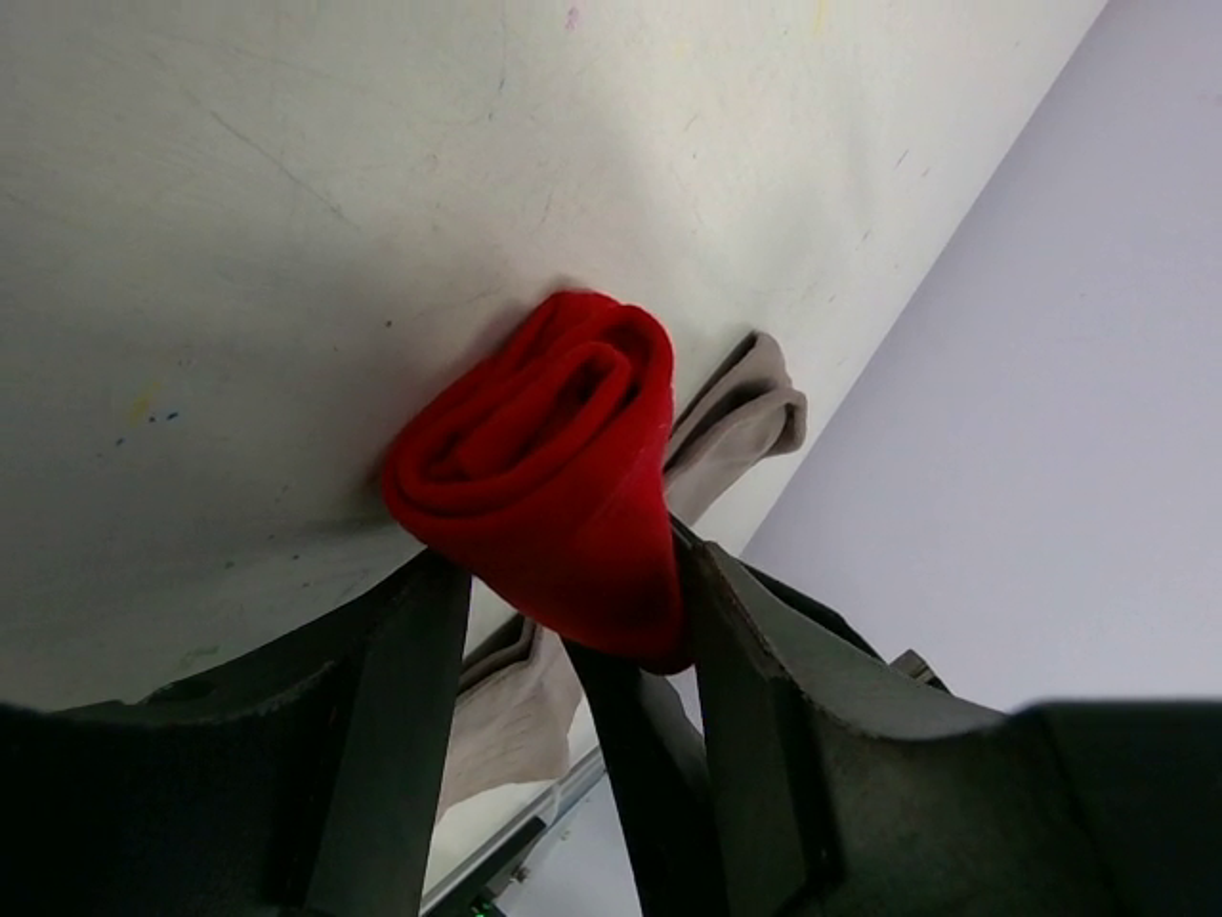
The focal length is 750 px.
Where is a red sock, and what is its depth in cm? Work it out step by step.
Pixel: (524, 472)
Edge pixels: (384, 489), (659, 479)
Apparent size = sqrt((659 - 384)^2 + (489 - 479)^2) = 275 px
Real size ≈ 4.5 cm
Depth = focal length * real size / apparent size = 750 * 4.5 / 275 = 12.3 cm
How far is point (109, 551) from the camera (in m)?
0.09
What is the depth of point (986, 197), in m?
0.58
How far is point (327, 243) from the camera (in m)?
0.09
